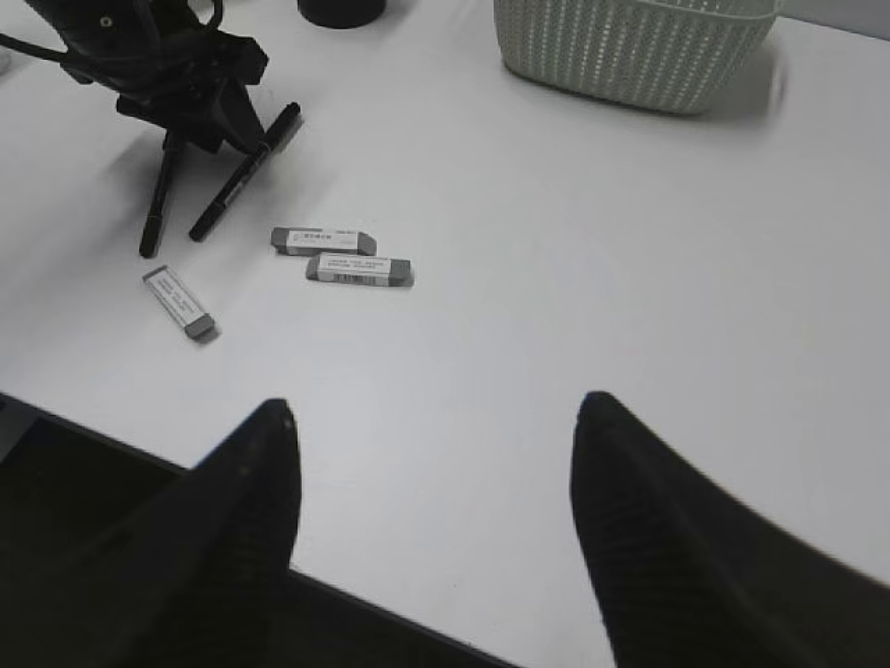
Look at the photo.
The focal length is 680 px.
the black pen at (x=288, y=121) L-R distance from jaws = left 10cm
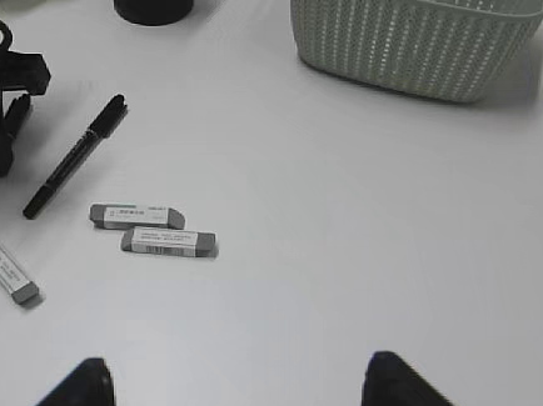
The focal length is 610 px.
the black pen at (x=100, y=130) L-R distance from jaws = left 10cm
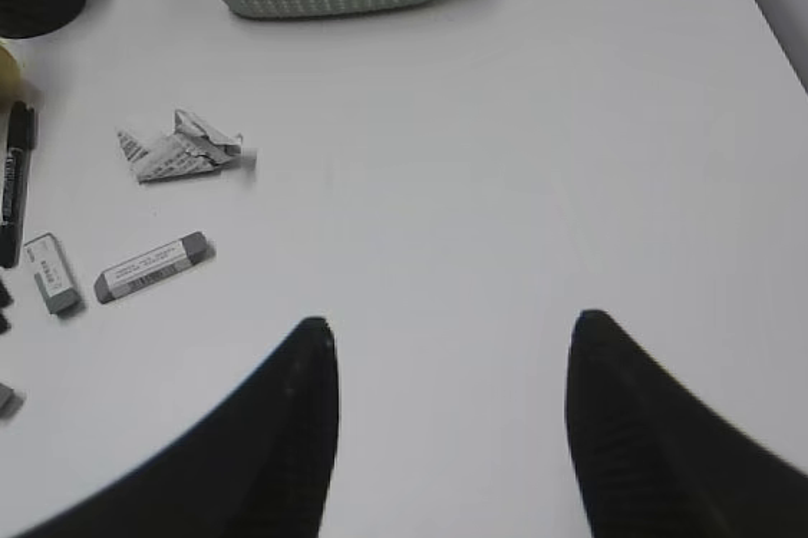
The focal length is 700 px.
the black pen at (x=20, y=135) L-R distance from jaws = left 27cm
